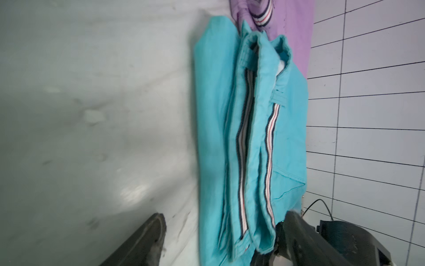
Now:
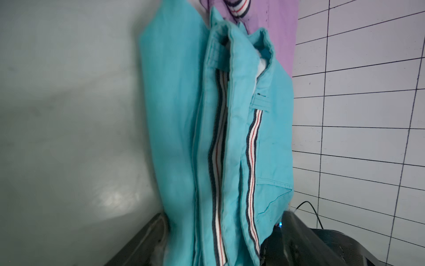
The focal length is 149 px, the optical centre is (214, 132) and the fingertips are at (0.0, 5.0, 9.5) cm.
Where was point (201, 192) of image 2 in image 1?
[230, 164]
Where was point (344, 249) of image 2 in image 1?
[357, 238]
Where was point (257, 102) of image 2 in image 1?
[276, 97]
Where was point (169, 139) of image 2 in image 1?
[210, 121]
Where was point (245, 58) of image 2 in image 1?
[269, 59]
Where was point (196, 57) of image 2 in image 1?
[231, 59]
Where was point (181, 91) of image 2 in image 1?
[220, 84]
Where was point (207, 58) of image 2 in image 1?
[240, 59]
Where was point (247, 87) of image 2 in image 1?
[269, 83]
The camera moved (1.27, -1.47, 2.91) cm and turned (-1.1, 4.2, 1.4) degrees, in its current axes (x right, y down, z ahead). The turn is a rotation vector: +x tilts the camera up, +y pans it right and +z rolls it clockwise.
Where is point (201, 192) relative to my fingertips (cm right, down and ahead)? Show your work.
Same point in image 1: (230, 164)
Lens distortion: small
Without the rotation = (230, 164) rotated by (1.1, -4.2, -1.4) degrees = (220, 161)
Shift in y = 161 - 192 = -31 px
Pixels from centre = 161 - 132 = 29 px
Depth = (focal length × move down - pixels from centre × move ahead) / shift = (149 × (-1.47) - 29 × 2.91) / (-31) = (-219.03 - 84.39) / (-31) = -303.42 / (-31) = 9.8 cm
Right of the camera ≈ -0.9 cm
Down from the camera ≈ 3.7 cm
From the fingertips = (right, down, depth) - fingertips = (-0.9, 3.7, 9.8) - (0.0, 5.0, 9.5) = (-0.9, -1.3, 0.3) cm
Between the fingers? maybe
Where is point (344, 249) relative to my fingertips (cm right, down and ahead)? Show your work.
Same point in image 1: (357, 238)
Lens distortion: small
Without the rotation = (357, 238) rotated by (1.1, -4.2, -1.4) degrees = (338, 224)
Shift in y = 224 - 249 = -25 px
Pixels from centre = 224 - 132 = 92 px
Depth = (focal length × move down - pixels from centre × move ahead) / shift = (149 × (-1.47) - 92 × 2.91) / (-25) = (-219.03 - 267.72) / (-25) = -486.75 / (-25) = 19.5 cm
Right of the camera ≈ 17.2 cm
Down from the camera ≈ 14.4 cm
From the fingertips = (right, down, depth) - fingertips = (17.2, 14.4, 19.5) - (0.0, 5.0, 9.5) = (17.2, 9.4, 10.0) cm
Between the fingers? no
